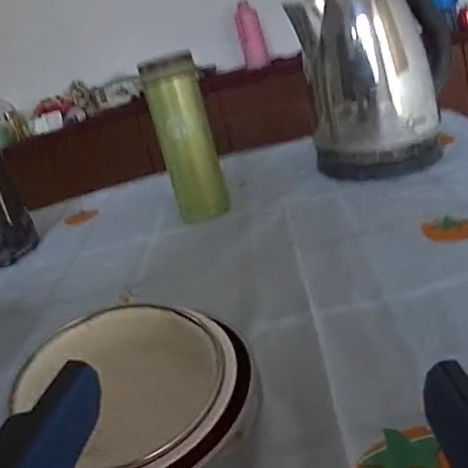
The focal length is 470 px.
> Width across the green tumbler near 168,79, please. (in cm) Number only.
5.7
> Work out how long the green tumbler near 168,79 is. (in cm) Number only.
18.5
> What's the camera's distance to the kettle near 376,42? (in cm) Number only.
46.8
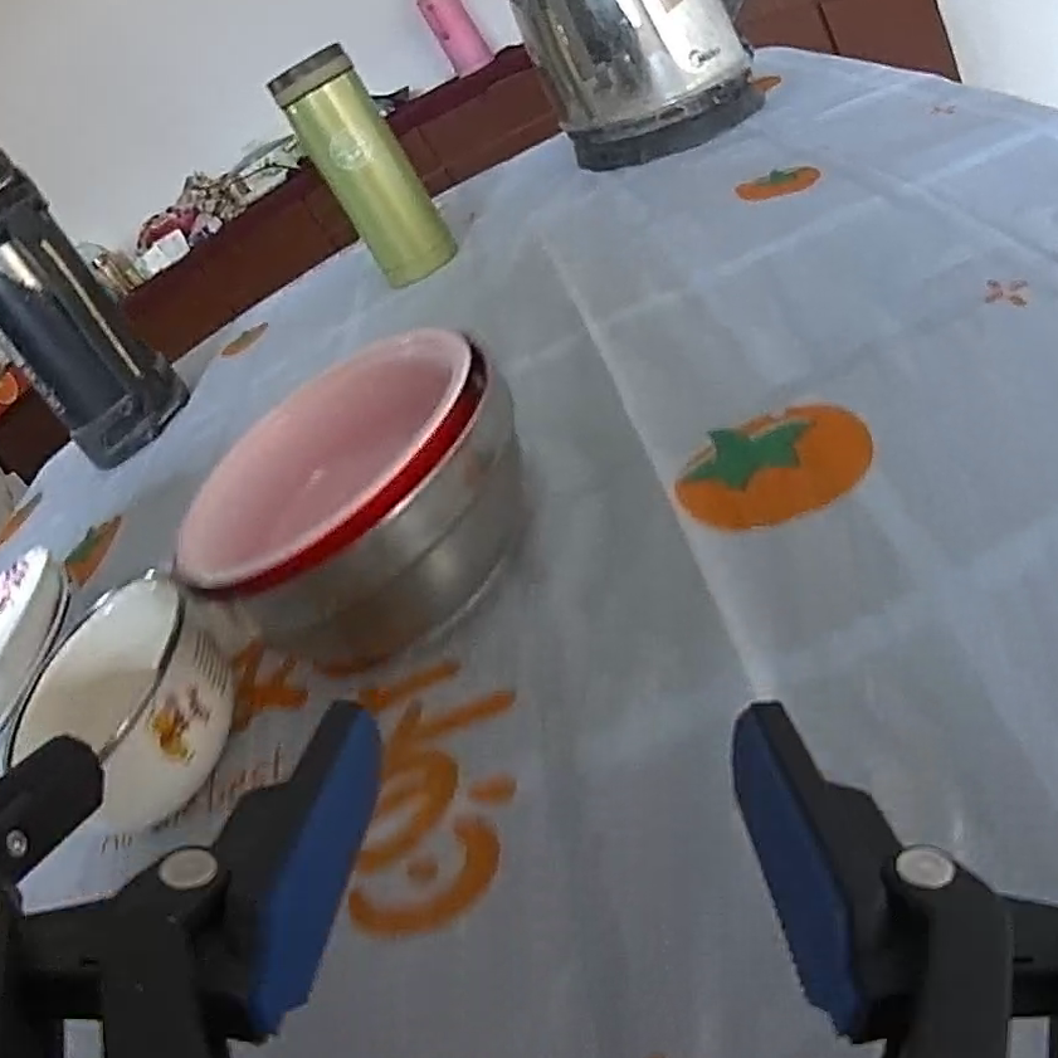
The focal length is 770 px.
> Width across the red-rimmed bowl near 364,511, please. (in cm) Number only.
9.9
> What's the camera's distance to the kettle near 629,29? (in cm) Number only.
46.6
